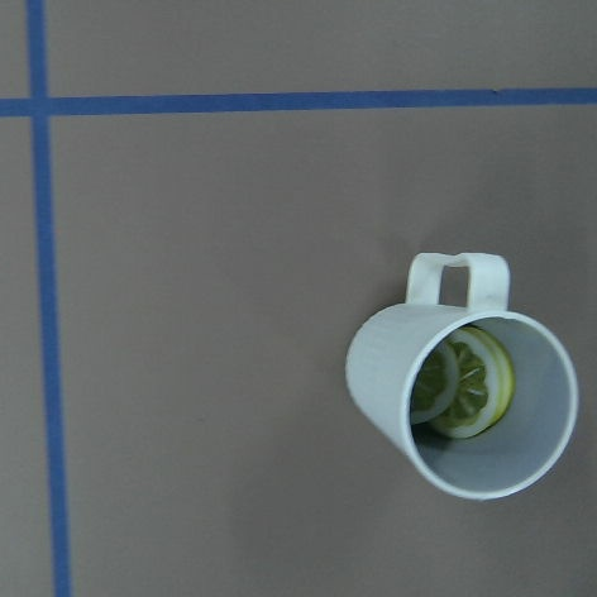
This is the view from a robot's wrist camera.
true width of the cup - 9.7 centimeters
